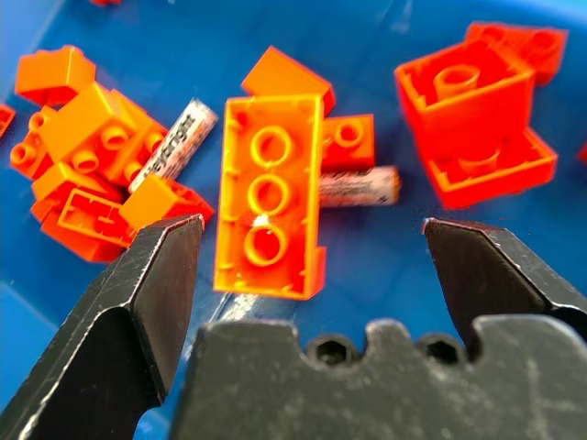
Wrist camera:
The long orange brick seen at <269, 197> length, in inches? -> ~2.6 inches
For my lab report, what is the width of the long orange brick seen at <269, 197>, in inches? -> ~1.3 inches
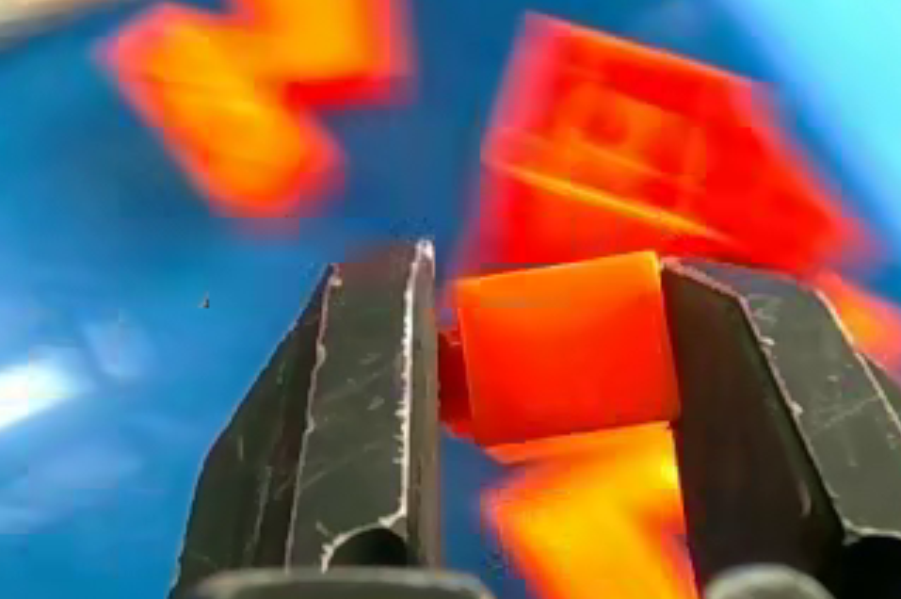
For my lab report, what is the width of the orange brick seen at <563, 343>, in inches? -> ~0.8 inches
